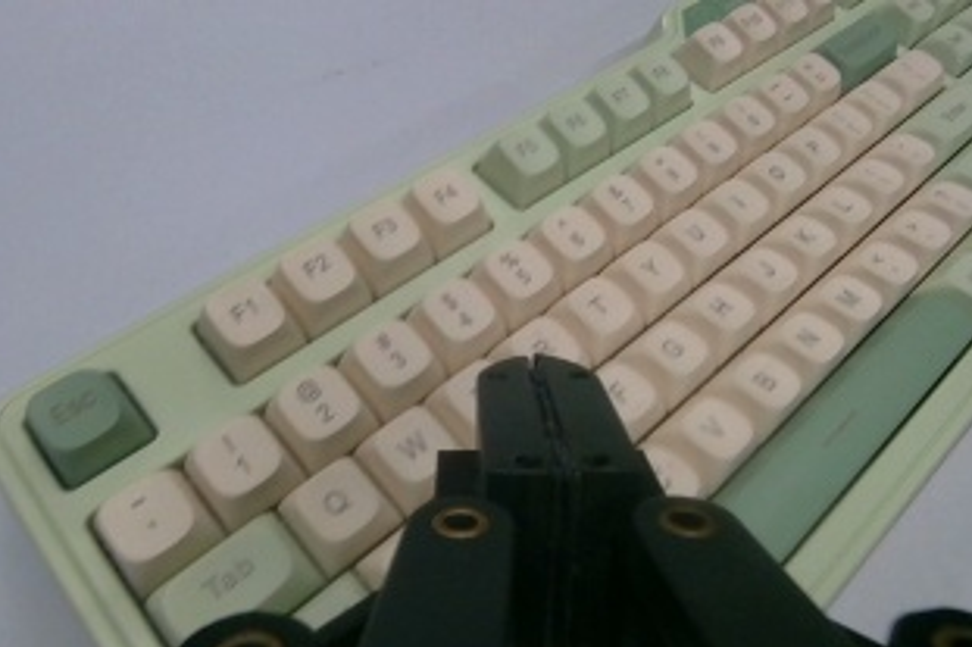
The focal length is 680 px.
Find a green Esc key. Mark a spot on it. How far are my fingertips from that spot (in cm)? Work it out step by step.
Where the fingertips would meet: at (517, 420), depth ≈ 11.4 cm
Green Esc key: at (89, 426), depth ≈ 13.0 cm
Ahead = object depth − fingertip depth = 13.0 − 11.4 = 1.6 cm
Right of the fingertips ≈ -8.1 cm
Down from the fingertips ≈ 0.2 cm
Total distance = √(ahead² + right² + down²) = √(1.6² + (-8.1)² + 0.2²) = 8.3 cm
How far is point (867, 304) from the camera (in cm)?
16.8
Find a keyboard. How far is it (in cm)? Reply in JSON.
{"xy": [789, 226], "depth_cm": 18.2}
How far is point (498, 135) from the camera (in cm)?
19.2
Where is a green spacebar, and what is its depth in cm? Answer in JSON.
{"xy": [798, 476], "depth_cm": 14.3}
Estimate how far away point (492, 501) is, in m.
0.076
